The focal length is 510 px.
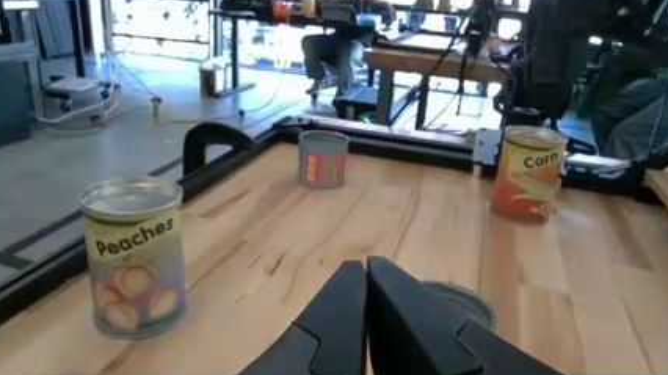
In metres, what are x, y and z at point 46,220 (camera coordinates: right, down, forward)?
(-1.333, 0.153, 2.290)

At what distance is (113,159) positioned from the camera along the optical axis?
10.104 feet

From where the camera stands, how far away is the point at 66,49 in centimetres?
423.2

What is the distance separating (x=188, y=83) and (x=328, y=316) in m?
5.051

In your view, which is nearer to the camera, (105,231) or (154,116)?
(105,231)

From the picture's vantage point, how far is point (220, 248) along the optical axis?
0.486m

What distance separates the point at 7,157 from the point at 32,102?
61.5 centimetres

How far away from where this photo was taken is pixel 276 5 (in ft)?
12.477

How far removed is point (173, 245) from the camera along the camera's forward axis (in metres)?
0.351

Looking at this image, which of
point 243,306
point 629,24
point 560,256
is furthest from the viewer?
point 560,256

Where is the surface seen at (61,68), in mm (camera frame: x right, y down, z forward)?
(-2319, -1014, 4227)

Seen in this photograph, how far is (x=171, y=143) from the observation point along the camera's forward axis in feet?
11.298

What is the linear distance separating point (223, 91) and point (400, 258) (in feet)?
14.345

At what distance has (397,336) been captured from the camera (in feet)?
0.260

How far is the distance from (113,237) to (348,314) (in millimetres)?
289

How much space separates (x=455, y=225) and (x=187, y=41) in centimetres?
454.2

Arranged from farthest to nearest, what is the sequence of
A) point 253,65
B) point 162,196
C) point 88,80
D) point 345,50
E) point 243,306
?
point 253,65
point 88,80
point 345,50
point 243,306
point 162,196

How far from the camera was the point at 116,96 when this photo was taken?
409.1cm

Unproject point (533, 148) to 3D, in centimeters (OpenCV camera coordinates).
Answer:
(21.9, -4.3, 56.5)

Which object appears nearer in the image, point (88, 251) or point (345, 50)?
point (88, 251)

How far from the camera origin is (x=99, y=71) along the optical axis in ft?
14.637

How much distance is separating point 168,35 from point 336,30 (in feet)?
6.076

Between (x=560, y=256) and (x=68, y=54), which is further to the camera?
(x=68, y=54)
